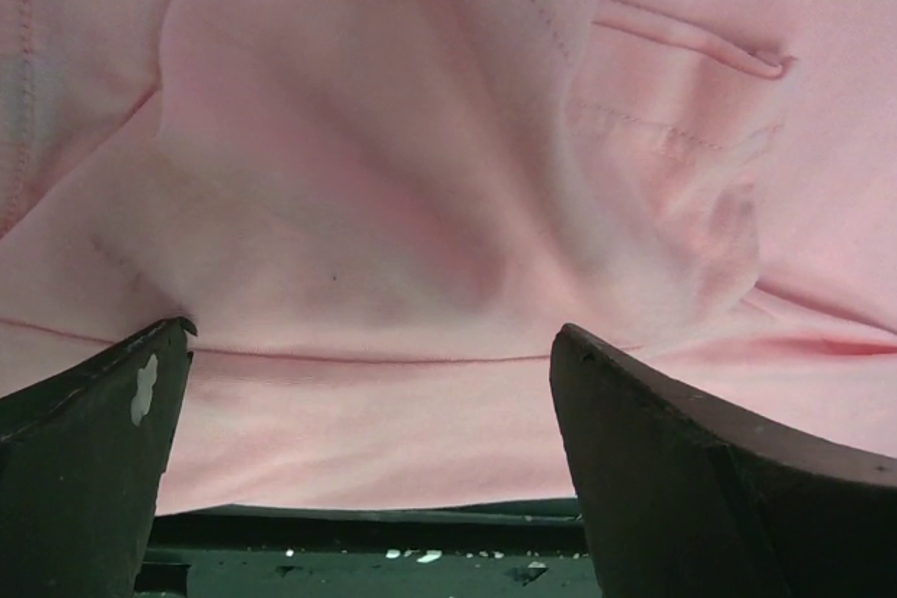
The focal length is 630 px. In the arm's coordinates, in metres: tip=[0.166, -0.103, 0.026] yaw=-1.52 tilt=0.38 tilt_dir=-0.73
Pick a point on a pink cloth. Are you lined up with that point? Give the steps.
Pink cloth: pixel (389, 139)
Spot straight below the gripper: (351, 311)
Error right in the picture ≈ 0.009 m
Error up in the picture ≈ 0.044 m
Picture right, in the arm's axes = (cos(yaw), sin(yaw)) = (cos(-1.52), sin(-1.52)) = (0.051, -0.999)
Picture up, in the arm's axes = (-sin(yaw), cos(yaw)) = (0.999, 0.051)
Move = error right × picture right + error up × picture up = 0.009 × (0.051, -0.999) + 0.044 × (0.999, 0.051) = (0.044, -0.007) m
New position = tip + move = (0.166, -0.103) + (0.044, -0.007) = (0.210, -0.110) m
Length of the move = √(0.044² + (-0.007)²) = 0.045 m
Lined up (within 0.02 m)? 0.045 ≥ 0.02, so no
